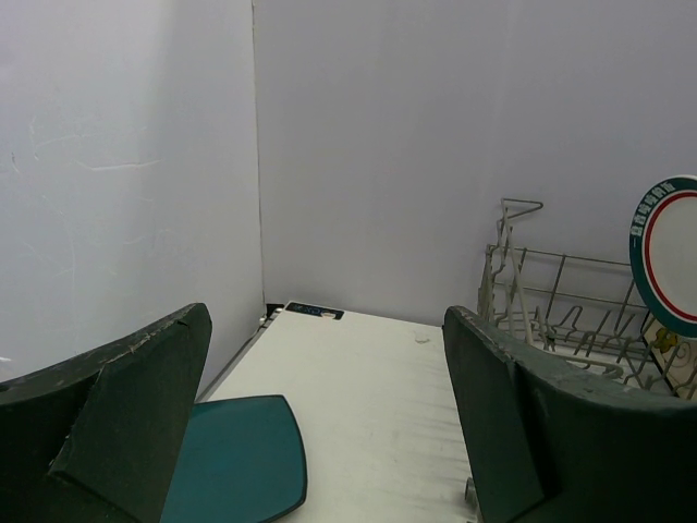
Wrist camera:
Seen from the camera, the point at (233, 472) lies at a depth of 458 millimeters.
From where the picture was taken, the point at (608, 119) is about 596 millimeters away.
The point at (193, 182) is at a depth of 556 millimeters.
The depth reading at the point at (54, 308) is 375 millimeters.
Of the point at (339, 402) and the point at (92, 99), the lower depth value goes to the point at (92, 99).
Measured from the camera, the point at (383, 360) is 682 millimeters away.
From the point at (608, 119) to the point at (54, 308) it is 712 millimeters.
